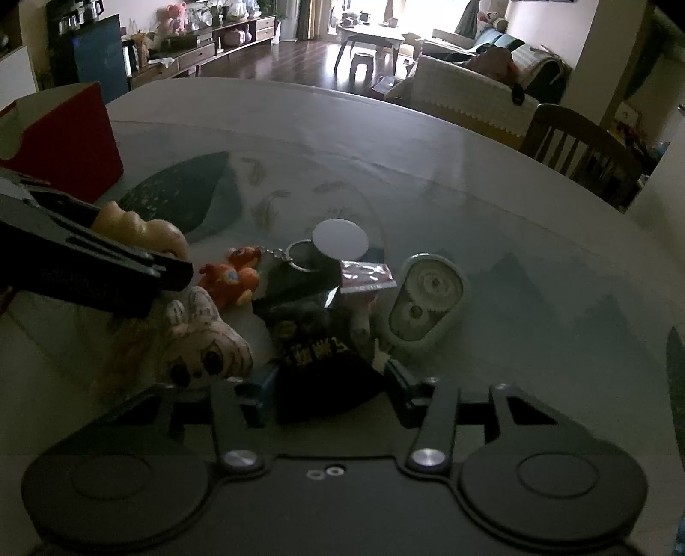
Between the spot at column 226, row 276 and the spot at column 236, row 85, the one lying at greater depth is the spot at column 236, row 85.
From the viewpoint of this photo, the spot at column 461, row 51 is 174.4 cm away.
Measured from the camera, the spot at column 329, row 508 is 4.7 cm away.
